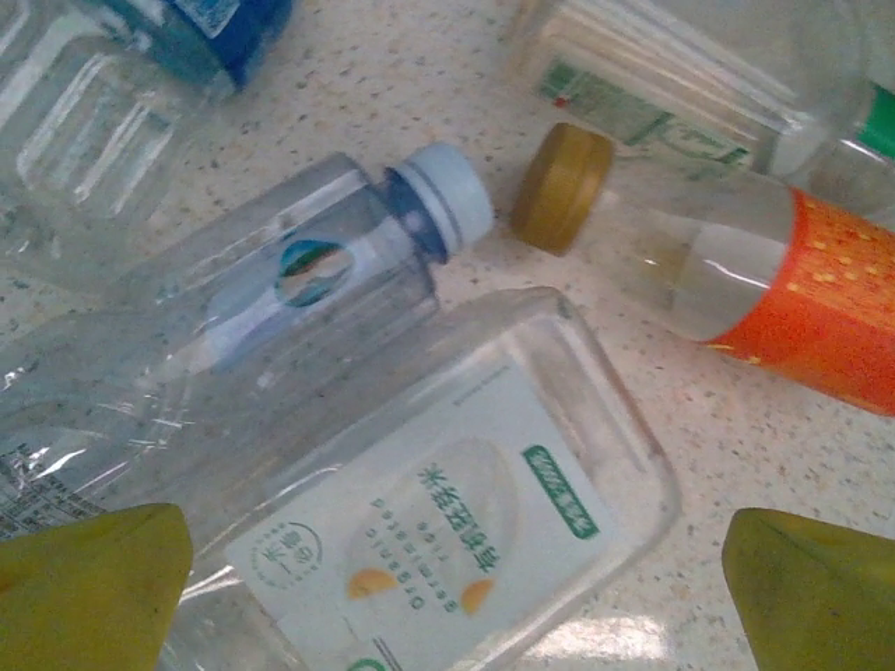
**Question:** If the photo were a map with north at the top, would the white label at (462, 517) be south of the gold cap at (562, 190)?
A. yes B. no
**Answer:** A. yes

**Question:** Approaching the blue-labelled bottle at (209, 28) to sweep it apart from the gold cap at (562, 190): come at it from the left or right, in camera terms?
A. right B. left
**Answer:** A. right

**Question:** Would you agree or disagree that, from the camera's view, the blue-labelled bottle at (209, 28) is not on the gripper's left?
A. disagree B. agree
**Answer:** A. disagree

